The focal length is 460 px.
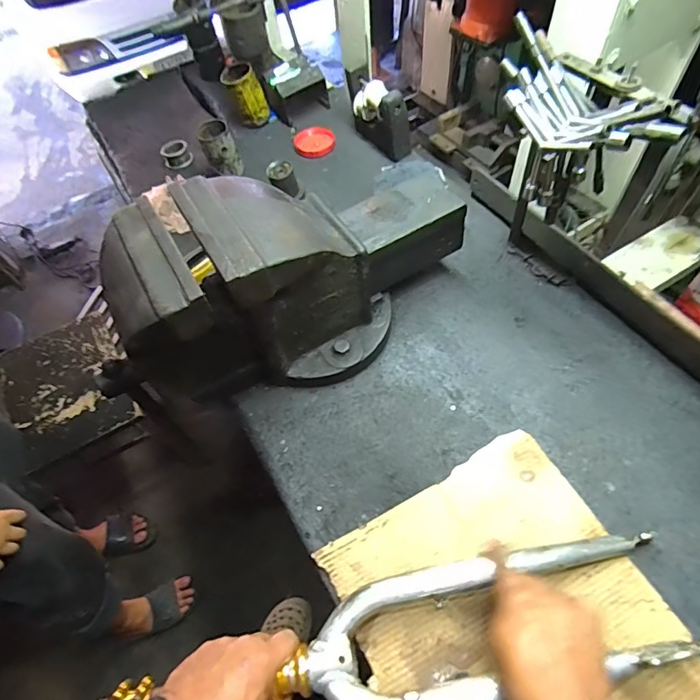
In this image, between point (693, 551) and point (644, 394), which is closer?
point (693, 551)

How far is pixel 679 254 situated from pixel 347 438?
72.6 cm

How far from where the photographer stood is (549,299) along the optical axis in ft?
2.50

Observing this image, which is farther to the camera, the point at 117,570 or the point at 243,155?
the point at 117,570

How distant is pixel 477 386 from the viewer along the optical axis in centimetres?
68.7

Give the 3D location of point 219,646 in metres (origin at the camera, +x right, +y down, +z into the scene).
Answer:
(-0.130, 0.294, 0.452)

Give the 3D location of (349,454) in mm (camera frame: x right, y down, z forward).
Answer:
(0, 150, 652)

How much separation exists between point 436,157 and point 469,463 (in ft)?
2.97

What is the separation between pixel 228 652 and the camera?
44.3cm

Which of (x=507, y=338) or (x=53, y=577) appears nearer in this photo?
(x=507, y=338)

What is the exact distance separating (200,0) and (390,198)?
81.3cm

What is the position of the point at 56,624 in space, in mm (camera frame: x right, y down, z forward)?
(-631, 588, 980)

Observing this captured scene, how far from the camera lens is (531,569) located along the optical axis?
49.7cm

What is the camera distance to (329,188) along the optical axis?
0.93 meters

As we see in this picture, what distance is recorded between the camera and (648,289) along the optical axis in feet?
2.65

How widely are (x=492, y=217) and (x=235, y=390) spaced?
576 millimetres

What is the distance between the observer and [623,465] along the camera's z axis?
604 millimetres

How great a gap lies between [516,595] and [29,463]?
42.43 inches

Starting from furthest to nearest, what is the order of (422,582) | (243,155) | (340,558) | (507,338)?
(243,155) > (507,338) > (340,558) > (422,582)

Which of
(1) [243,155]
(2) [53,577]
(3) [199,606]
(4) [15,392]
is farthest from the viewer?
(3) [199,606]

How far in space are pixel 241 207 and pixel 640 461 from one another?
2.009 feet

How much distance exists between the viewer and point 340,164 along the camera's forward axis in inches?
38.64

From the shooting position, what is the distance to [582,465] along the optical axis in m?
0.61
